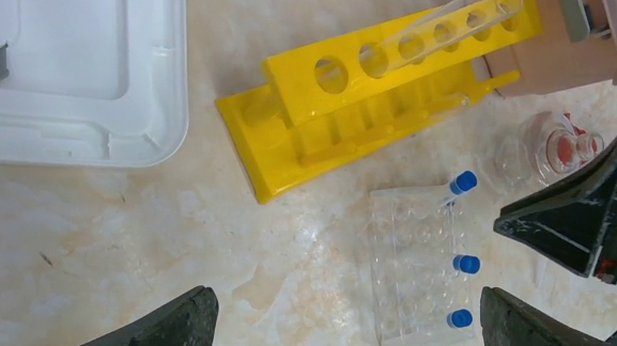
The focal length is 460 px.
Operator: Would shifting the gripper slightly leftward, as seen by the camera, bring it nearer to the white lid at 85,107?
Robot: yes
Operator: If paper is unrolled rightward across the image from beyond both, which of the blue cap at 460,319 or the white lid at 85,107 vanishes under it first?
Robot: the white lid
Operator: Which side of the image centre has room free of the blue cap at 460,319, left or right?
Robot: left
